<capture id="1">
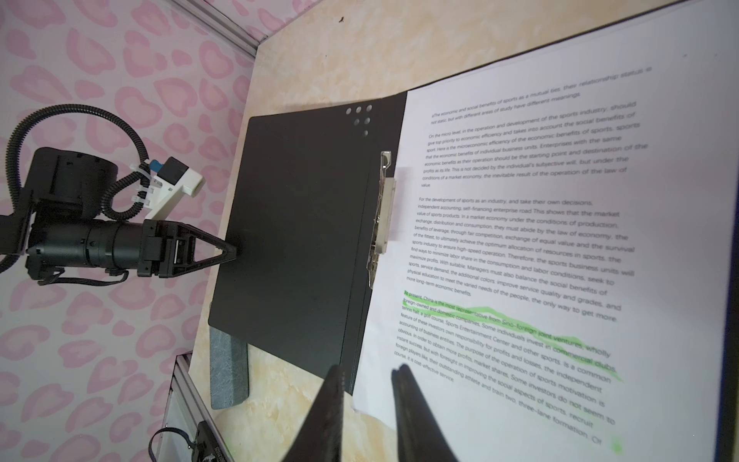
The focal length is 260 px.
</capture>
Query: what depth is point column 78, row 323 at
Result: 0.503 metres
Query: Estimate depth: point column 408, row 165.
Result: 0.262 metres
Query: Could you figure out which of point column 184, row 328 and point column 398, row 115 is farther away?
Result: Point column 184, row 328
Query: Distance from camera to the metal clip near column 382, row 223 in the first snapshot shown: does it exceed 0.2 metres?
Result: Yes
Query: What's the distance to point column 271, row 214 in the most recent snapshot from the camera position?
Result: 0.387 metres
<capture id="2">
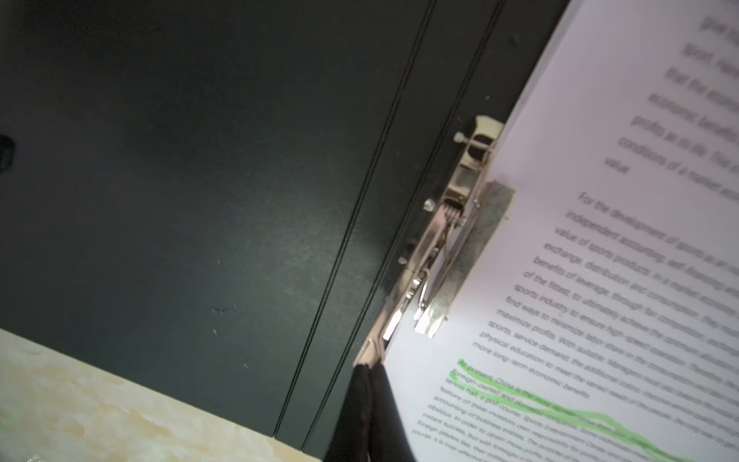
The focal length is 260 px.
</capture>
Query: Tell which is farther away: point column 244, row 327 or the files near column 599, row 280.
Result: Point column 244, row 327
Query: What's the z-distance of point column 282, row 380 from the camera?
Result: 0.143 metres
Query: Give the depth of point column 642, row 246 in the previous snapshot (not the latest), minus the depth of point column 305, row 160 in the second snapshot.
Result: 0.049 metres
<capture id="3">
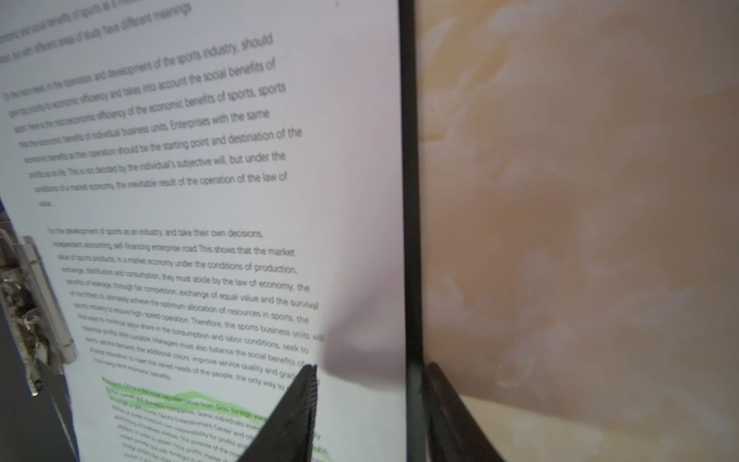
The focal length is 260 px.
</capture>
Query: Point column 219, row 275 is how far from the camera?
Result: 0.103 metres
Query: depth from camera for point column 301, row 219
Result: 0.088 metres
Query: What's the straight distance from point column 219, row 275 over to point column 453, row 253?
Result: 0.089 metres
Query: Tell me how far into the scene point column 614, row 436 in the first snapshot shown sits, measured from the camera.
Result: 0.145 metres
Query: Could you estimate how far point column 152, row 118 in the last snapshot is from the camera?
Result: 0.093 metres
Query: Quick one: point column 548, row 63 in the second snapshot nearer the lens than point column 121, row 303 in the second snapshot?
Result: Yes
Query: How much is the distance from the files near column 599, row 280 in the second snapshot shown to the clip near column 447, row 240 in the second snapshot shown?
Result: 0.063 metres
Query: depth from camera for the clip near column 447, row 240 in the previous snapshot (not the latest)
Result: 0.103 metres
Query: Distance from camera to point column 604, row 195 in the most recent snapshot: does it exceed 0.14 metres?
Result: No
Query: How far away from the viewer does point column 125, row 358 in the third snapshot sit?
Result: 0.133 metres
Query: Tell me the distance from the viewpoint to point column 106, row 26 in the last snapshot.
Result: 0.090 metres
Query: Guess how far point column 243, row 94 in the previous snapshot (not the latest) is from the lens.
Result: 0.094 metres
